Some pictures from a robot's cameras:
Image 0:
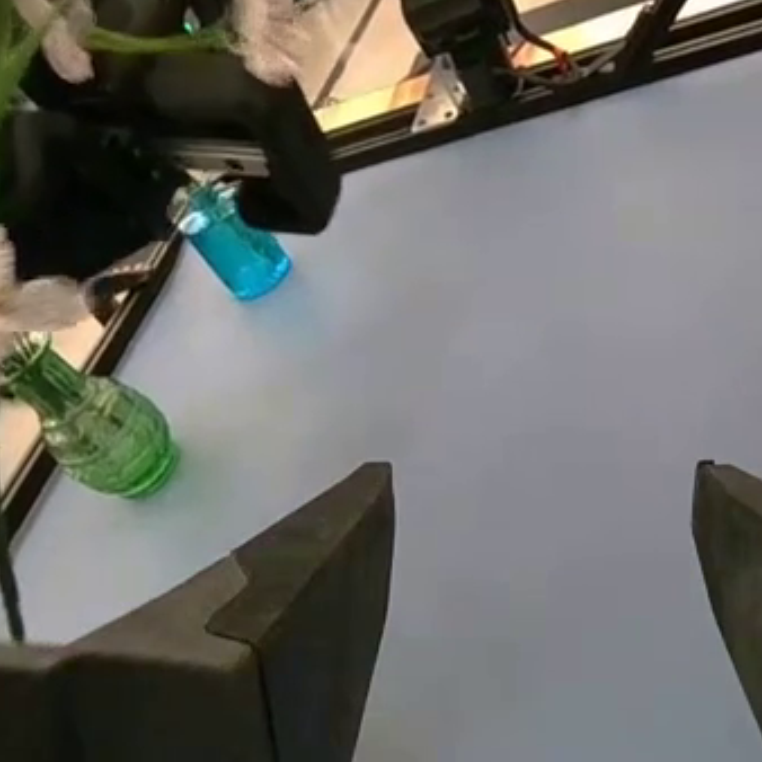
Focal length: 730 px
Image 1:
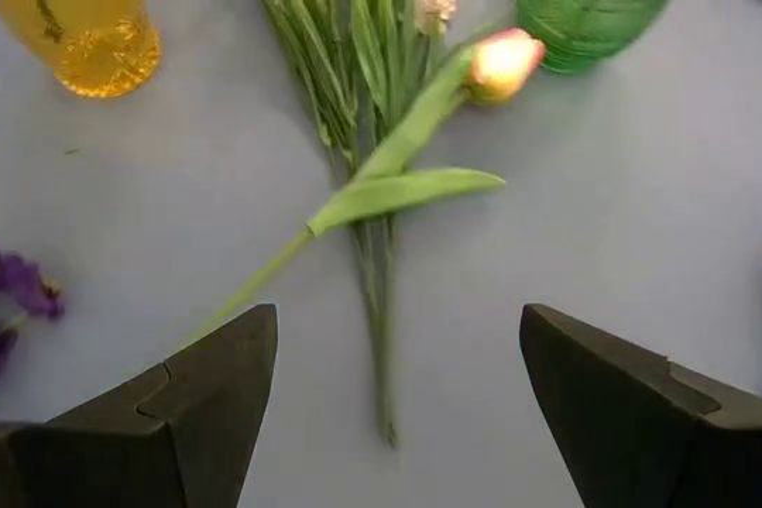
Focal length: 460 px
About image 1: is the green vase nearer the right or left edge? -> right
